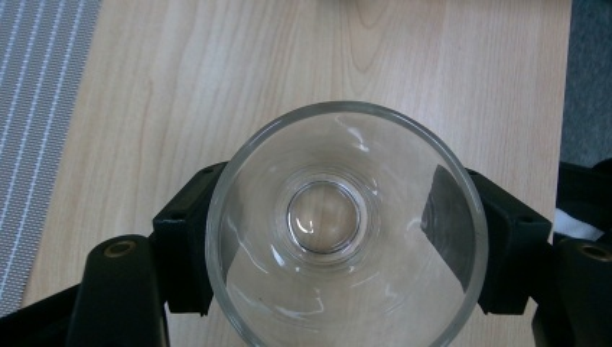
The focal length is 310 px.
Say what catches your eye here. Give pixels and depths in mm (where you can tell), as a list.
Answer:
- wooden table (217,87): 196 mm
- clear drinking glass (325,217)

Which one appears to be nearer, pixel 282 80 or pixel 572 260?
pixel 572 260

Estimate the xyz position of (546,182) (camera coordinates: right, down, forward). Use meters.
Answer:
(0.143, 0.005, 0.185)

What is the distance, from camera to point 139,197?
18.8 centimetres

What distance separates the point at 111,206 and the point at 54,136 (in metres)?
0.06

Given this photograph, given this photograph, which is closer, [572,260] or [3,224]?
[572,260]

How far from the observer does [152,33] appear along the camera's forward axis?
0.20 metres

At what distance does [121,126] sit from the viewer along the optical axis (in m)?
0.19

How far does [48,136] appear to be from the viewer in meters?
0.19

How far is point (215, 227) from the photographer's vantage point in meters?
0.07

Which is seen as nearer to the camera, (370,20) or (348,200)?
(348,200)

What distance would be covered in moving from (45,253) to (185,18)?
168 millimetres

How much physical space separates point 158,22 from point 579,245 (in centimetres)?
23.4

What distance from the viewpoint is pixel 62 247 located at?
18.5cm

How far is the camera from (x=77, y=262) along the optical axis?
18.4 centimetres

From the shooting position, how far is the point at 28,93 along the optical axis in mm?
196

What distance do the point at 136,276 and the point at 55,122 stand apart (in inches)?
7.46

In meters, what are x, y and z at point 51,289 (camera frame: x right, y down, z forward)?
(-0.149, 0.068, 0.182)
